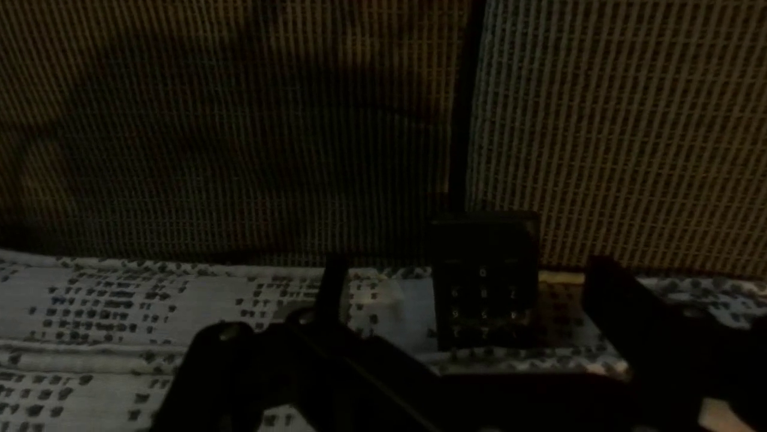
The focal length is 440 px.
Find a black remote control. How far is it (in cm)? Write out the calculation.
Location: (483, 242)
Opposite edges: (484, 212), (489, 346)
Apparent size = √((489 - 484)² + (346 - 212)²) = 134 px
Actual size ≈ 6.0 cm
Depth = focal length × actual size / apparent size = 440 × 6.0 / 134 = 19.7 cm
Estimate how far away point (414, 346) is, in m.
0.21
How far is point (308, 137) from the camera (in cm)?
26.3
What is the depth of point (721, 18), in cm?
19.1
